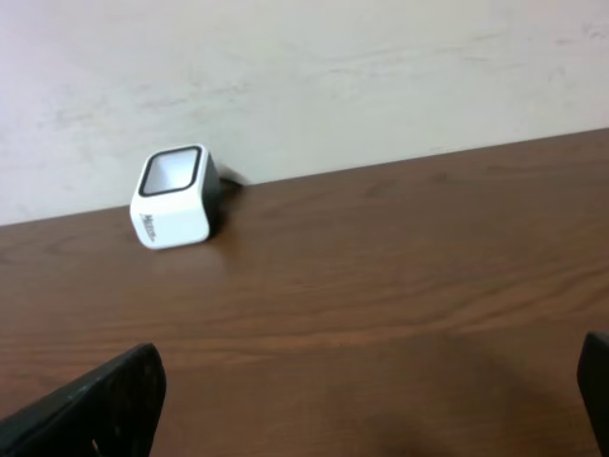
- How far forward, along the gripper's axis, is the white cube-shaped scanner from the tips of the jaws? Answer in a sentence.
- The approach depth from the fingertips to the white cube-shaped scanner is about 369 mm.
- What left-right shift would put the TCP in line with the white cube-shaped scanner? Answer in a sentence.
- The off-center distance of the white cube-shaped scanner from the gripper centerline is 213 mm to the left.
